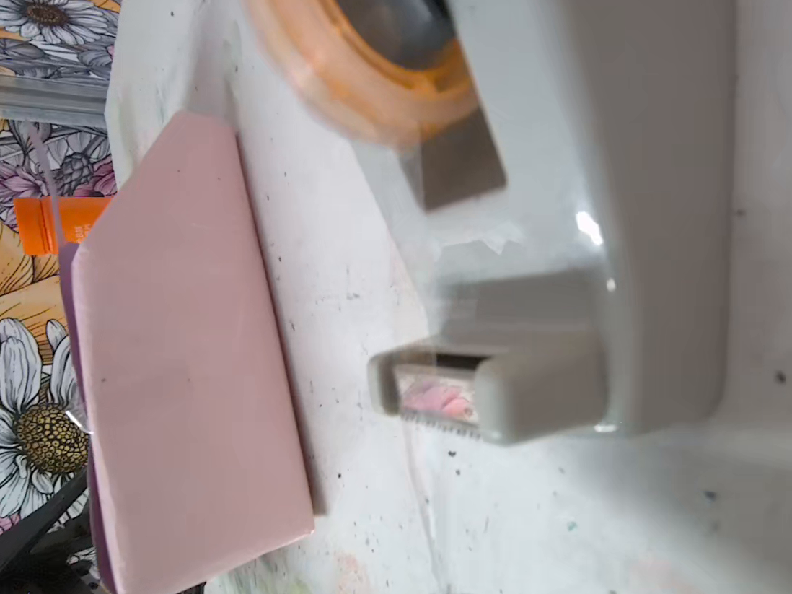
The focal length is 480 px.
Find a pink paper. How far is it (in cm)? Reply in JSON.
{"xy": [200, 487], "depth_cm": 21.1}
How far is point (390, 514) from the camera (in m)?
0.19
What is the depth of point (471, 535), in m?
0.15
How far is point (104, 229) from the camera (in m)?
0.21
